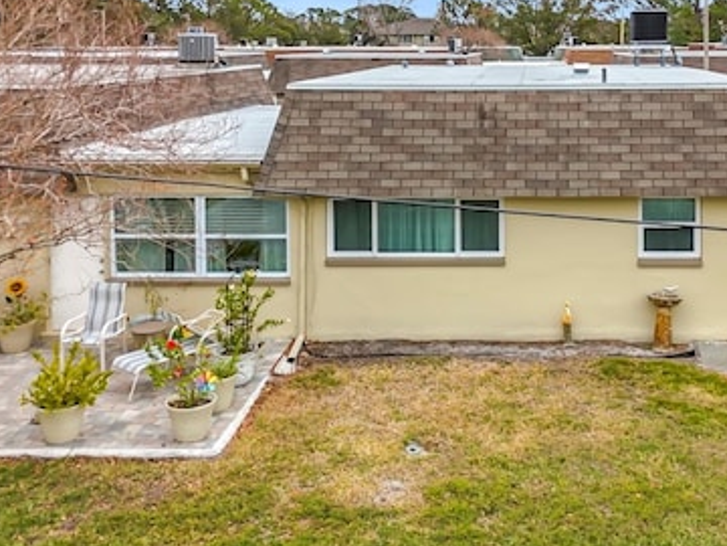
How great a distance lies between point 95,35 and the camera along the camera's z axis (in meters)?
13.5

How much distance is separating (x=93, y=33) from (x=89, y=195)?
2.23 m

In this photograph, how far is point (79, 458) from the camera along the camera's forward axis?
9975mm

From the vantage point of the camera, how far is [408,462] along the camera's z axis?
9573mm

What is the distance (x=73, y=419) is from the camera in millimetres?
10253

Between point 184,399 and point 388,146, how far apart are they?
4852mm

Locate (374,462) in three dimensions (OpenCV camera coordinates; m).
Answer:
(0.12, 1.82, 9.60)

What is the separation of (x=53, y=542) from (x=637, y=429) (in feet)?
18.4

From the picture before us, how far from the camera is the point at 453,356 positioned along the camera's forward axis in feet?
42.7

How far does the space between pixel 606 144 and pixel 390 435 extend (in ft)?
17.5

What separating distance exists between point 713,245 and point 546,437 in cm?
464

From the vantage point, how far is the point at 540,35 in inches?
2687

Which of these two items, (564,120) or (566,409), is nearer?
(566,409)

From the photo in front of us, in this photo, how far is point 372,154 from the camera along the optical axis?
13.4 meters

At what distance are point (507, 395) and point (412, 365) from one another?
171 cm

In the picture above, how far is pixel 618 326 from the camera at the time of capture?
526 inches

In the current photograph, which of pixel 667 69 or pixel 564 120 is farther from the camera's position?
pixel 667 69

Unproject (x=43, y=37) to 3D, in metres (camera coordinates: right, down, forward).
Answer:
(-3.91, -2.90, 12.48)

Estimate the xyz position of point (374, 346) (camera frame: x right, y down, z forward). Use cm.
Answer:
(16, 101, 1359)

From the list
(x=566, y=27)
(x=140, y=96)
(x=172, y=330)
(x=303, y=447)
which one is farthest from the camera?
(x=566, y=27)

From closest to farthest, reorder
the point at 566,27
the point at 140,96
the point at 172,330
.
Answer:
1. the point at 172,330
2. the point at 140,96
3. the point at 566,27

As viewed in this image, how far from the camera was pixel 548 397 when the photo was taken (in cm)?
1122

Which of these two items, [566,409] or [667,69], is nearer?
[566,409]
